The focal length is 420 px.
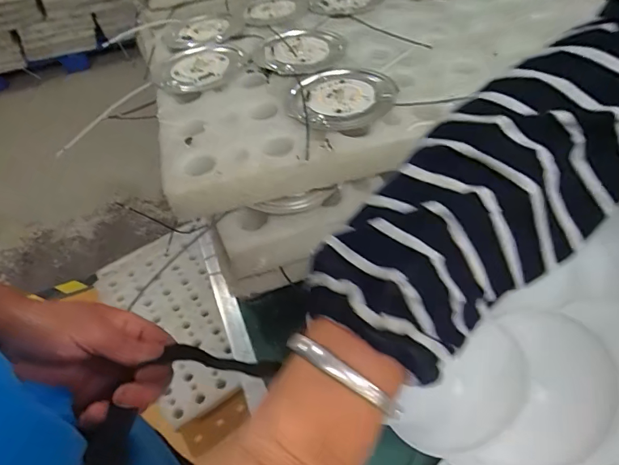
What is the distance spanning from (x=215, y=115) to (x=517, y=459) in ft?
1.238

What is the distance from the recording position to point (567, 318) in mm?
300

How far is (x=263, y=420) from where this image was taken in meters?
0.174

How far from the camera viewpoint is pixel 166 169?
1.158 feet

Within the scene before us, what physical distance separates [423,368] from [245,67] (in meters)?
0.382

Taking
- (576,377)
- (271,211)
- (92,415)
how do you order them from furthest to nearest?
(271,211)
(576,377)
(92,415)

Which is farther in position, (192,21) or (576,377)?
(192,21)

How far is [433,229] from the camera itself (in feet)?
0.630

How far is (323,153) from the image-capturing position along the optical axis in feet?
1.153

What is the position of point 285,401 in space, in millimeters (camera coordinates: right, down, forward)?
(-10, 72, 179)

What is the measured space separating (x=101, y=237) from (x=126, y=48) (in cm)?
135.4

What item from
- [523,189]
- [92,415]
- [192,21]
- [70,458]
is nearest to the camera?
[523,189]

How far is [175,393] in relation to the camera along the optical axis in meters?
0.272

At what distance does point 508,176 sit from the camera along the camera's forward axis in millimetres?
189

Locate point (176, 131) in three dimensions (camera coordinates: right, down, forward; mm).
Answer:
(-123, -94, 387)

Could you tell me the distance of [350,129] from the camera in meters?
0.360

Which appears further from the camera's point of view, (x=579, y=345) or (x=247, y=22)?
(x=247, y=22)

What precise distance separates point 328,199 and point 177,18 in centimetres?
39.2

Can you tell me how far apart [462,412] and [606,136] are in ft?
0.685

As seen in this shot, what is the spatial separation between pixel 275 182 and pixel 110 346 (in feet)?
0.577

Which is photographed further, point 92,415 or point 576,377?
point 576,377

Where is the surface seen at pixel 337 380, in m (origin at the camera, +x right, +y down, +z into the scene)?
(0.012, 0.064, 0.179)

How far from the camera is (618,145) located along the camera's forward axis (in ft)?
0.662
